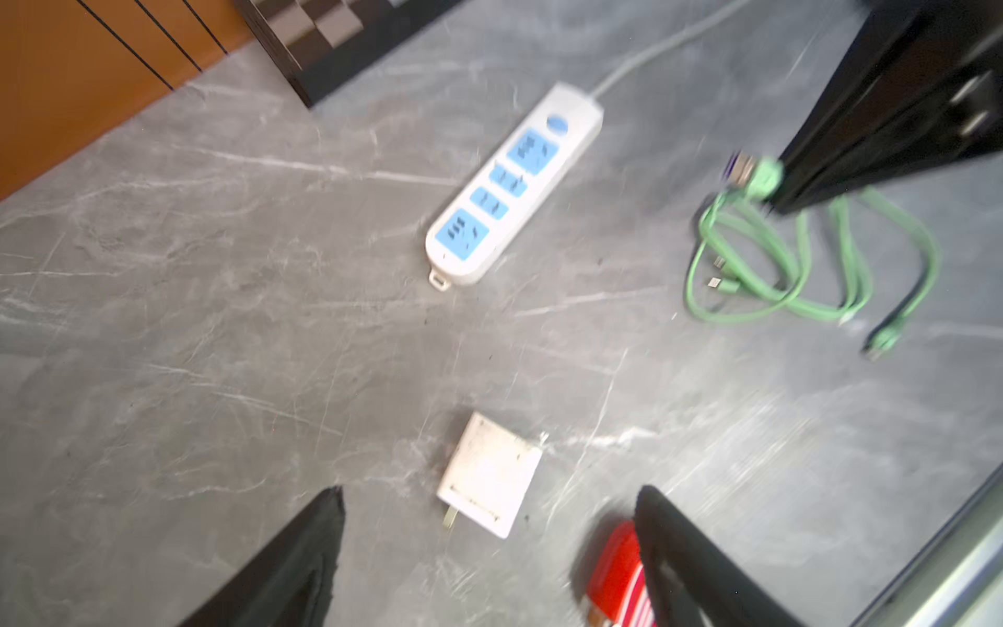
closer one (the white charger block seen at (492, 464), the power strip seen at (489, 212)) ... white charger block
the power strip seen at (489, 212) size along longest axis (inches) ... 8.0
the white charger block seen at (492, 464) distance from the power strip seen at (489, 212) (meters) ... 0.176
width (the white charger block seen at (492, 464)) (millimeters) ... 52
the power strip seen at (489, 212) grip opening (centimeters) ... 5.6
